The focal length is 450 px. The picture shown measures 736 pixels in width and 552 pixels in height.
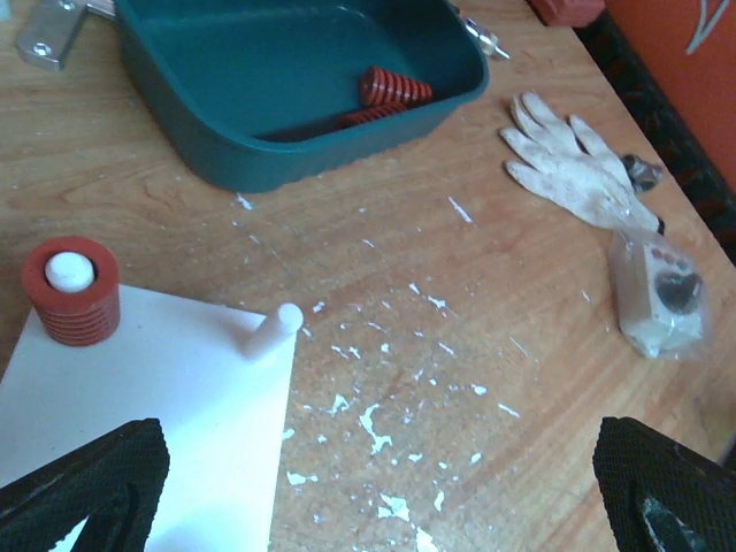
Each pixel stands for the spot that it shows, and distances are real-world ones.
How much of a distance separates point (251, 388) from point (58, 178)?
0.151 m

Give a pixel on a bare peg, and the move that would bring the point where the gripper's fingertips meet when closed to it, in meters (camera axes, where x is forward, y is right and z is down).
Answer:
(274, 328), offset (0.091, -0.043, -0.014)

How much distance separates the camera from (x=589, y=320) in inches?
15.19

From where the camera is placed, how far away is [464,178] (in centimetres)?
38.1

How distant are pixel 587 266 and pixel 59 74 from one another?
42.4 cm

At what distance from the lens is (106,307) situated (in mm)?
172

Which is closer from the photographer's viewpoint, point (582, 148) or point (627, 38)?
point (582, 148)

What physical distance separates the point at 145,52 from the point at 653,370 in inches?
17.69

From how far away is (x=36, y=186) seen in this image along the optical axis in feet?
0.747

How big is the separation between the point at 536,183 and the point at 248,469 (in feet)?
1.138

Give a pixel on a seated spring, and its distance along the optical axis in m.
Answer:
(71, 293), 0.158 m

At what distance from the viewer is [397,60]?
39.3cm

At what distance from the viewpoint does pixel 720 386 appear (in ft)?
1.437

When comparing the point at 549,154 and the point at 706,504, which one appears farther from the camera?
the point at 549,154

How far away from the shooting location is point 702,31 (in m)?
0.573

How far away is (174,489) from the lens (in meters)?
0.194

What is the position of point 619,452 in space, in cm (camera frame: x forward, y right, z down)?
(8.6, 4.7, 3.3)

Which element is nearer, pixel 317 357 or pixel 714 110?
pixel 317 357

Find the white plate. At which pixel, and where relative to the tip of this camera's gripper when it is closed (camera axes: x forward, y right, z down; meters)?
(150, 391), offset (0.108, -0.104, 0.017)

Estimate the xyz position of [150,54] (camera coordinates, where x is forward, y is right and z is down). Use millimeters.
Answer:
(212, -108, -109)
